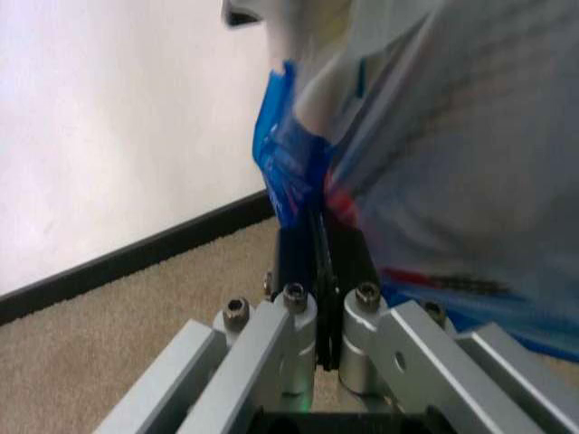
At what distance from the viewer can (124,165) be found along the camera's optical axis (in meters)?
0.458

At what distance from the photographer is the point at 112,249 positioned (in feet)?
1.749

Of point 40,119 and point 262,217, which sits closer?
point 40,119

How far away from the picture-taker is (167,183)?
1.602ft

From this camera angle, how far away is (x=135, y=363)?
0.457 m

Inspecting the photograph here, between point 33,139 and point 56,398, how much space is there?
0.963 ft

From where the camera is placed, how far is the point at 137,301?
0.525 meters

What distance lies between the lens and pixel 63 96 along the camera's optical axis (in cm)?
39.3

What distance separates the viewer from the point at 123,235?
52.2cm

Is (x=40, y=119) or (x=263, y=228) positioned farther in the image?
(x=263, y=228)

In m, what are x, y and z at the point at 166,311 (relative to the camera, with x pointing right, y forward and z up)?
(-0.204, 0.500, -0.118)

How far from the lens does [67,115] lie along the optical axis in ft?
1.332

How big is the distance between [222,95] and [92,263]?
1.123 ft

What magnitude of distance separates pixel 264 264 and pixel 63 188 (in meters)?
0.328

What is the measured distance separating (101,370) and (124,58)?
13.95 inches

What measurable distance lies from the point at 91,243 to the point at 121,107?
0.704ft

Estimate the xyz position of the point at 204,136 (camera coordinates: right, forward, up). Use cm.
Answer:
(-12.9, 46.1, 9.7)

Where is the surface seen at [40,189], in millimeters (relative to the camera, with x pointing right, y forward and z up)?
(-380, 450, 35)

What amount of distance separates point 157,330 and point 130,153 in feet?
0.712

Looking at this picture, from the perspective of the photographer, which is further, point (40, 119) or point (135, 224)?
point (135, 224)

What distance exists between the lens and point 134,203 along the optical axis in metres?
0.496
